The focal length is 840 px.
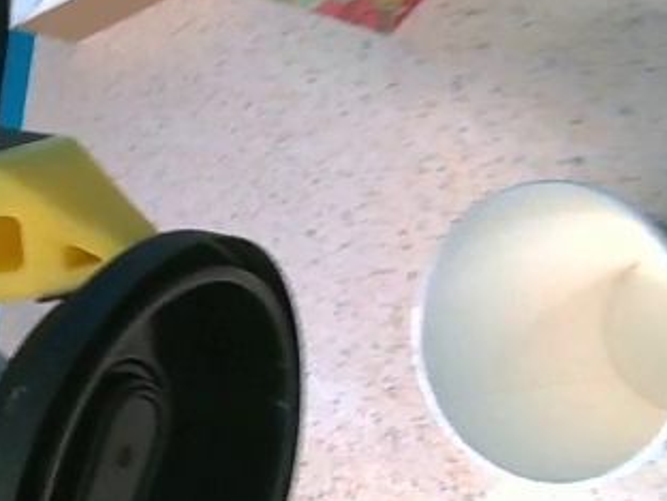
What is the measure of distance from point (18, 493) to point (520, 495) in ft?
0.999

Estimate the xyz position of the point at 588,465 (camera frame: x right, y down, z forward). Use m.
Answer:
(0.073, 0.063, 0.256)

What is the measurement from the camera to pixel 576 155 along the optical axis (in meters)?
0.369

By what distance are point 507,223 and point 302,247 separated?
0.697ft

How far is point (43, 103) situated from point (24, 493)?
64.4 cm

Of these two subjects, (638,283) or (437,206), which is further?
(437,206)

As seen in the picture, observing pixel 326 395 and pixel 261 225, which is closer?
pixel 326 395

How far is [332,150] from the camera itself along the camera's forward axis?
0.463 m

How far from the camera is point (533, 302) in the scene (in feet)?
1.041

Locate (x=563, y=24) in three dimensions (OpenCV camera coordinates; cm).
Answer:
(9.6, -9.6, 37.6)

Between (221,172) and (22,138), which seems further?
(221,172)

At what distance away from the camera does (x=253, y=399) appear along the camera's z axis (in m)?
0.172

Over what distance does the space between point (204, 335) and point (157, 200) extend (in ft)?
1.402

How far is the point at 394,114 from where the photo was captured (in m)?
0.436

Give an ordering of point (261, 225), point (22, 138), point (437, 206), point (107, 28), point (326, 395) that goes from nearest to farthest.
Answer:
1. point (22, 138)
2. point (437, 206)
3. point (326, 395)
4. point (261, 225)
5. point (107, 28)

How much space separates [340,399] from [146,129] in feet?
0.835

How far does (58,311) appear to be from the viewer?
0.122 metres

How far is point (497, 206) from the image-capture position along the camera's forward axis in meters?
0.268

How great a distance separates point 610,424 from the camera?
0.320 m

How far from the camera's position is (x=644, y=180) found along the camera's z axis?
1.147 feet

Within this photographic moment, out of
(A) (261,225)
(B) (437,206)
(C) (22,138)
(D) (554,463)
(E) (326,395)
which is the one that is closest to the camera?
(C) (22,138)

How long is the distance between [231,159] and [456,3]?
173mm

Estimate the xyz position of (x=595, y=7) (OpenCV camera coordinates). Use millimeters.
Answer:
(106, -100, 367)
